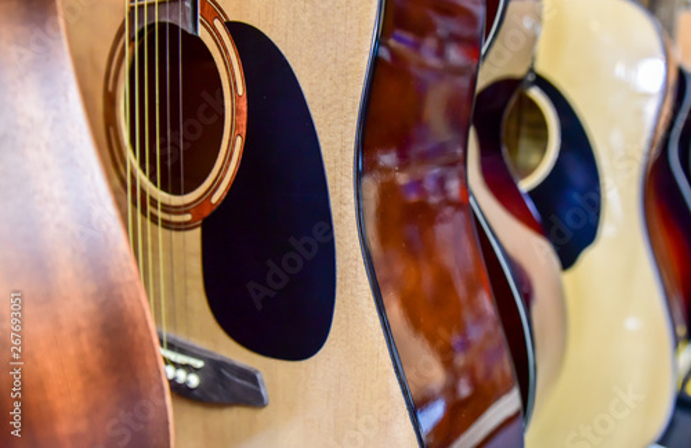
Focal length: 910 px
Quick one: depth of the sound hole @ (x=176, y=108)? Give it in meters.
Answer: About 0.561 meters.
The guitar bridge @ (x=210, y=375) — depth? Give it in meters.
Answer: About 0.544 meters.
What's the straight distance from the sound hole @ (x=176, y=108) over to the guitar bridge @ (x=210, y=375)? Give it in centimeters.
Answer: About 16.4 centimeters.
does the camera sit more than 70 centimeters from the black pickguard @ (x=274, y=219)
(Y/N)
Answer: N.
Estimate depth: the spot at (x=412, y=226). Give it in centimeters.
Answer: About 48.7 centimeters.
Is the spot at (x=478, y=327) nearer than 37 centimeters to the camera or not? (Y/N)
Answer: N.
